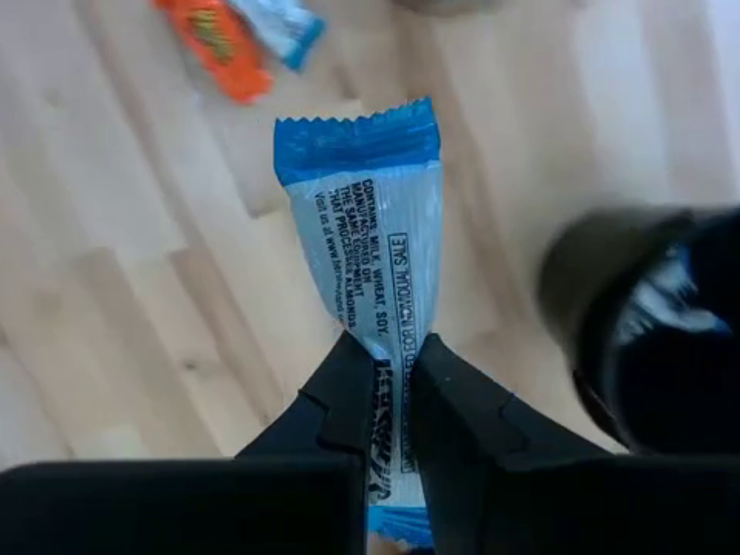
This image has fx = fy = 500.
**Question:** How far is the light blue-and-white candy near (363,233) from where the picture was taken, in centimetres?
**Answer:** 9.2cm, roughly.

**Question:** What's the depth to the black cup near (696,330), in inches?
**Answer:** Roughly 12.4in from the viewpoint.

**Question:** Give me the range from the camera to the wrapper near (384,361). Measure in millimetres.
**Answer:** 93mm, roughly.

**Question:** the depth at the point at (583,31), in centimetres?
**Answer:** It's 30.2cm away.

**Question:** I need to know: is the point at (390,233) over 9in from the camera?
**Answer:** No

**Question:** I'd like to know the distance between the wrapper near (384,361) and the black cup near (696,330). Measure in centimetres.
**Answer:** About 30.0cm apart.

